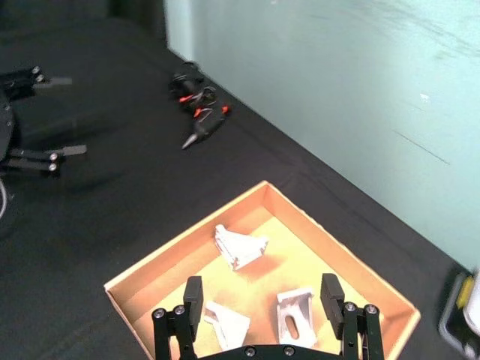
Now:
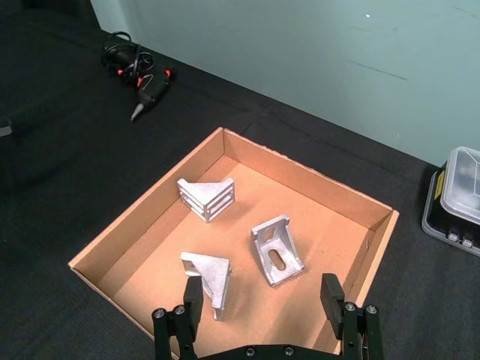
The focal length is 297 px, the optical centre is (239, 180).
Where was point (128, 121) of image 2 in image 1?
[179, 148]
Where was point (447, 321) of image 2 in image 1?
out of view
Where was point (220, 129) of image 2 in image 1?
[265, 183]
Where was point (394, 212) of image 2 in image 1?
[416, 313]
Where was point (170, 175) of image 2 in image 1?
[211, 219]
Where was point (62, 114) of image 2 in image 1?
[121, 126]
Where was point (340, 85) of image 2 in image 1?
[381, 151]
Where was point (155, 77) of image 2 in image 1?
[213, 111]
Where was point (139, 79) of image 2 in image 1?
[198, 110]
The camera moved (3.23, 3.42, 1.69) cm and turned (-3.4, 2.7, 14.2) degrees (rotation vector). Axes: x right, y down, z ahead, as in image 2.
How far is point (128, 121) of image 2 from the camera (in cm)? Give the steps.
Match in image 1: (179, 148)
Lens distortion: small
Without the rotation = (179, 148) rotated by (3.4, -2.7, -14.2) degrees = (156, 148)
Disparity in x = 156 - 128 = 28 px
Pixels from centre = 156 - 239 = -83 px
Depth = (focal length × move right - pixels from centre × move ahead) / disparity = (297 × 3.23 - (-83) × 1.69) / 28 = (959.31 - (-140.27)) / 28 = 1099.58 / 28 = 39.3 cm
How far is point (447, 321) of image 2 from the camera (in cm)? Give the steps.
Match in image 1: out of view, so can't triangulate
Depth ≈ 24.7 cm
